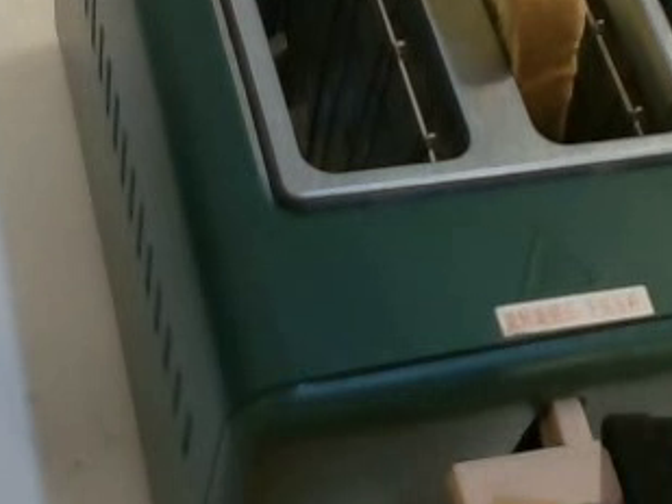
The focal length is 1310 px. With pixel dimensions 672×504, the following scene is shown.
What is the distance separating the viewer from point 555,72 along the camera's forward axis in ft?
0.882

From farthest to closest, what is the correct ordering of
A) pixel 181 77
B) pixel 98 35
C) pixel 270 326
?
1. pixel 98 35
2. pixel 181 77
3. pixel 270 326

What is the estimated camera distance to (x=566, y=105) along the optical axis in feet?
0.917

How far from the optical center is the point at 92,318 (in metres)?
0.398

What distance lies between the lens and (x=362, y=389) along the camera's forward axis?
0.742 ft

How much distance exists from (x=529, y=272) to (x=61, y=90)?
24.2 centimetres

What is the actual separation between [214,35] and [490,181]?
0.062 meters

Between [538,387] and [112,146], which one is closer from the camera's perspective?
[538,387]

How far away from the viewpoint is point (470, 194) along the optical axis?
0.248 m

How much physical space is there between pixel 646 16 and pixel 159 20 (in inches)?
3.98

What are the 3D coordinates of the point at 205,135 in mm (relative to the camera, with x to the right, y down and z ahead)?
(-25, -22, 252)

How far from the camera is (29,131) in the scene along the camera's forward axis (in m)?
0.430

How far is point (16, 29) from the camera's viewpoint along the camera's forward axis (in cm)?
45.0

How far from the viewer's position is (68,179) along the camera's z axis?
422 mm

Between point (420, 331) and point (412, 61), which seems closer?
point (420, 331)

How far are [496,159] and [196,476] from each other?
3.50 inches

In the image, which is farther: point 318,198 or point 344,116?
point 344,116

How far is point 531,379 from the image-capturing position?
233 mm

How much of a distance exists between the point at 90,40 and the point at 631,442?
23.0 cm

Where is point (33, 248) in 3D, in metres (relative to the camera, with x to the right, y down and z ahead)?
(-0.092, -0.001, 0.408)

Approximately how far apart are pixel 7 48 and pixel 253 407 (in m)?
0.257

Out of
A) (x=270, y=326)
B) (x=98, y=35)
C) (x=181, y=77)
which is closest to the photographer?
(x=270, y=326)

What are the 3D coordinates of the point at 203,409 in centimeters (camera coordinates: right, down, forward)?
(-2.5, 2.9, 24.7)
